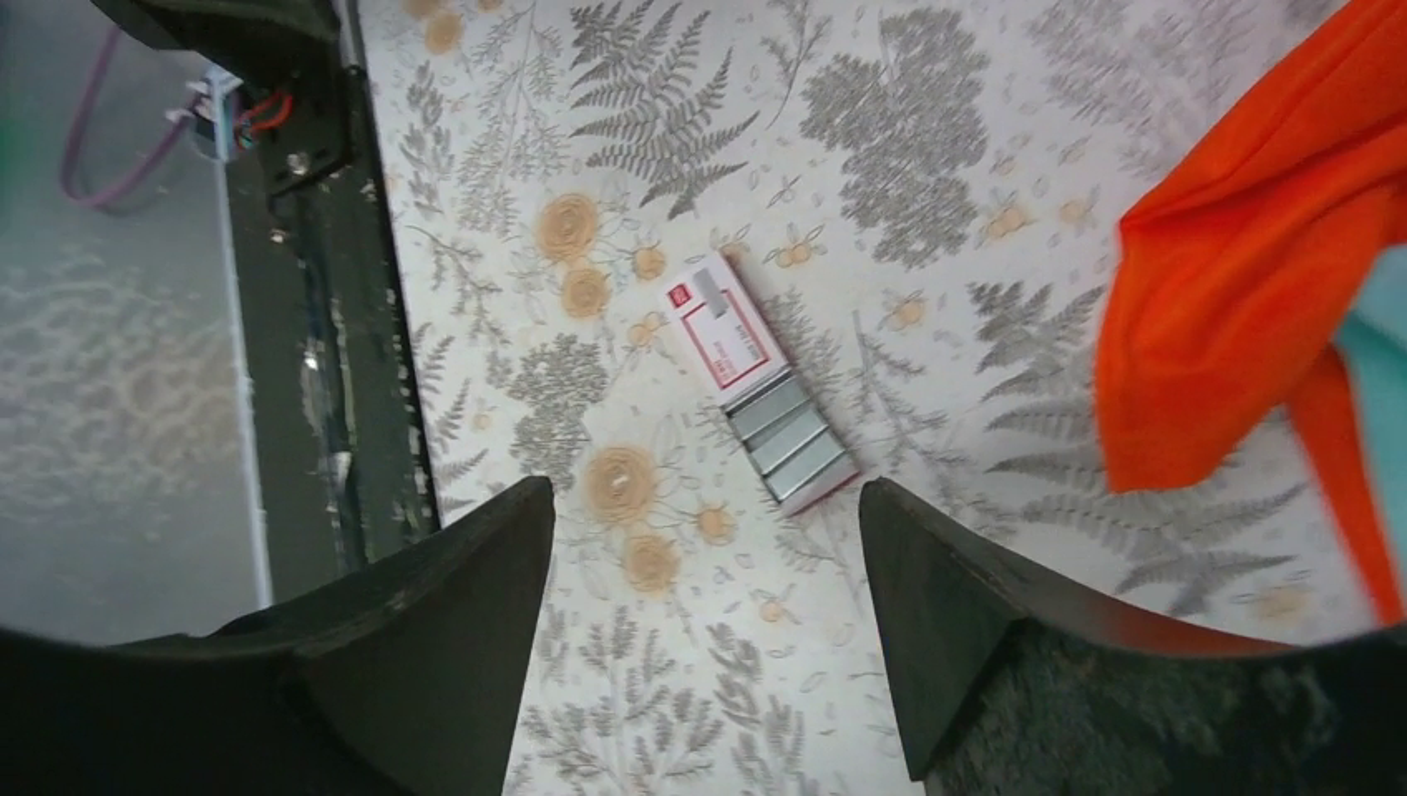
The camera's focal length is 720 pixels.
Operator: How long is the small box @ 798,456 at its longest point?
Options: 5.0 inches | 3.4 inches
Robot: 5.0 inches
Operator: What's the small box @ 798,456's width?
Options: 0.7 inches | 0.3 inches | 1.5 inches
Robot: 1.5 inches
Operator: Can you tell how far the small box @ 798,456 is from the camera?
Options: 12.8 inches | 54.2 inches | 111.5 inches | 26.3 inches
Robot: 12.8 inches
